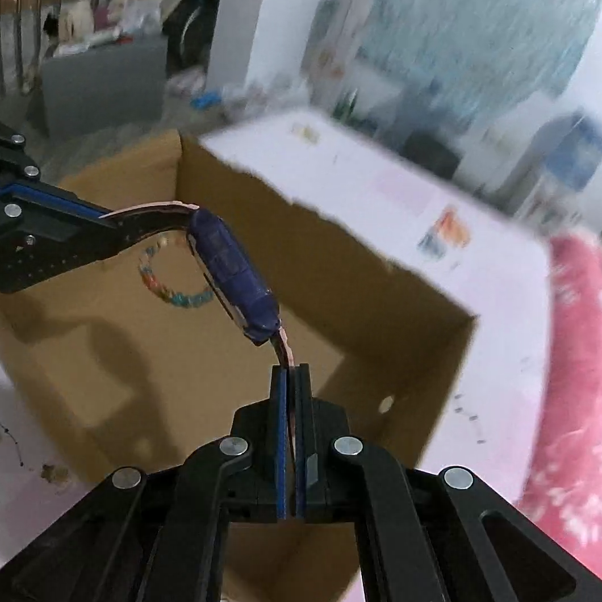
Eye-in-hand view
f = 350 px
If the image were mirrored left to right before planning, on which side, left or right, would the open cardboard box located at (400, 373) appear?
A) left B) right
A) left
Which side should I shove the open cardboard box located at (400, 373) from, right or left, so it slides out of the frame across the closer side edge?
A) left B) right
A) left
